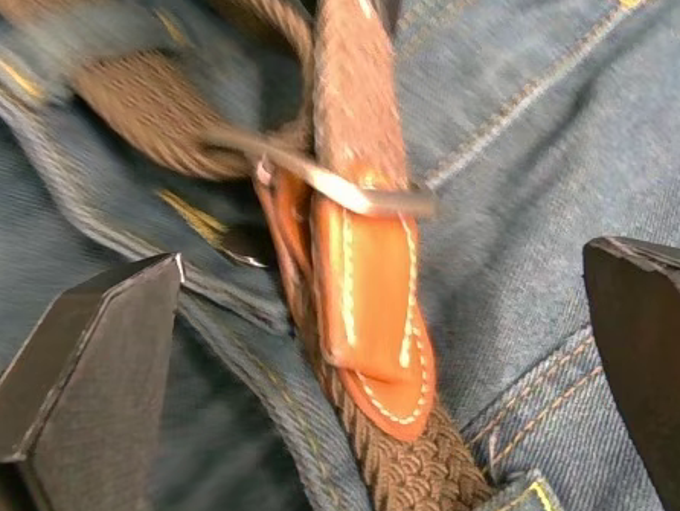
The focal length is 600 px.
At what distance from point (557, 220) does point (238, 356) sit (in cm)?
9.0

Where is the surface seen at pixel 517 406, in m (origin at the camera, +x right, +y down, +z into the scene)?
(0.039, 0.033, 0.133)

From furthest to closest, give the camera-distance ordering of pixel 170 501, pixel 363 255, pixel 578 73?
pixel 578 73 > pixel 170 501 > pixel 363 255

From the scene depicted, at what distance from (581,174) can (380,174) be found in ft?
0.25

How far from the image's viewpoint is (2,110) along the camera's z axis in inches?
5.26

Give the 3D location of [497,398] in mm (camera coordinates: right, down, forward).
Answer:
(35, 32, 133)

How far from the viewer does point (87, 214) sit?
0.14m

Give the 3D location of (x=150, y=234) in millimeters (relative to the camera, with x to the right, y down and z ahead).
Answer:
(-44, -5, 139)

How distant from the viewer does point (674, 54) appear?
0.583 feet

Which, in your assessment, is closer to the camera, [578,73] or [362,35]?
[362,35]

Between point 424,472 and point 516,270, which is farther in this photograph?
point 516,270

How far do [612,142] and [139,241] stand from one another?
129 millimetres

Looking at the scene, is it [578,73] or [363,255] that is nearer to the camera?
[363,255]

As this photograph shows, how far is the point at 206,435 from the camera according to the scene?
13.1cm

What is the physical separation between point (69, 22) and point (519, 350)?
13.2 centimetres

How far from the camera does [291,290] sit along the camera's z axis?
117mm

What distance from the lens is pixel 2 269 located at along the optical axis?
15.5 cm

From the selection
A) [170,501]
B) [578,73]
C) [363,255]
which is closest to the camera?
[363,255]

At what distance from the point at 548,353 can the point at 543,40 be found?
97mm

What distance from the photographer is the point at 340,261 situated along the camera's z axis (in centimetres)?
10.4

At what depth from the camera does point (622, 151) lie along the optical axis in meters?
0.16

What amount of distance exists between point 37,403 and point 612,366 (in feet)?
0.26

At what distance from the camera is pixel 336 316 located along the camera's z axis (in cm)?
10.4
